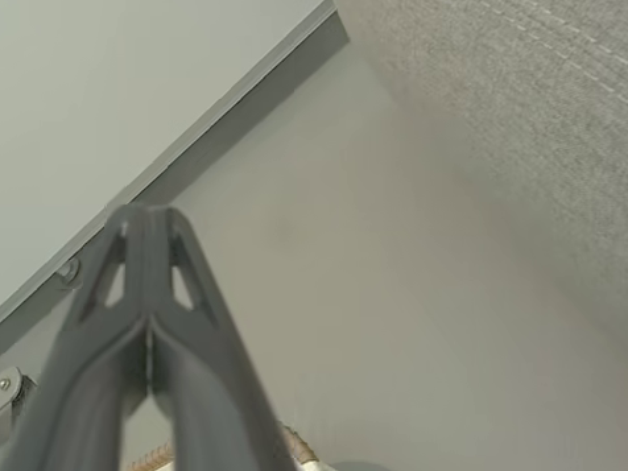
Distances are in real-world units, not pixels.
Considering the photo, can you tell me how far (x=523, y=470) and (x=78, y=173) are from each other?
50.6 cm

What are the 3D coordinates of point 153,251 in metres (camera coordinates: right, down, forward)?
(-0.022, 0.003, 0.090)

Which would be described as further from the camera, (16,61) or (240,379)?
(16,61)

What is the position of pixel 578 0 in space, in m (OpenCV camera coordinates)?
(0.079, -0.072, 0.220)

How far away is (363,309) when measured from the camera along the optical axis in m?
0.611

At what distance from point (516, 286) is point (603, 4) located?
1.186 ft

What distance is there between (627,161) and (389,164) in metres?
0.453

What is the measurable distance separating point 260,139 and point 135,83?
17.5cm

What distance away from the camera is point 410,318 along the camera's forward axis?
1.918 ft

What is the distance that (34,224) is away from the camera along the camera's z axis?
28.89 inches

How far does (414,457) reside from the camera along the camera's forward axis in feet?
1.762

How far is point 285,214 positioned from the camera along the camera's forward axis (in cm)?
70.6

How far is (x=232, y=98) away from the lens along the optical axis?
733 millimetres

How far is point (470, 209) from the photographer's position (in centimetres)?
59.9

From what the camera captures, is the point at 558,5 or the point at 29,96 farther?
the point at 29,96

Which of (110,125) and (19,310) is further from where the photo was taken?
(19,310)

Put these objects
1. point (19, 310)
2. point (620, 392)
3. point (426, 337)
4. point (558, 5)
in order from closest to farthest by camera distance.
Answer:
point (558, 5)
point (620, 392)
point (426, 337)
point (19, 310)

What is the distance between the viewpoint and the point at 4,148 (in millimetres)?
650

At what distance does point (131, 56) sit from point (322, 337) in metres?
0.338

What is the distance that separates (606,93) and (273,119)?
589 mm

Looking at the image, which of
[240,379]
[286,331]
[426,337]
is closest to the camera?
[240,379]

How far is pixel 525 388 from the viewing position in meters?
0.519

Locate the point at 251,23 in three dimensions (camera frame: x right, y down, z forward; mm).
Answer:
(-62, -225, 681)
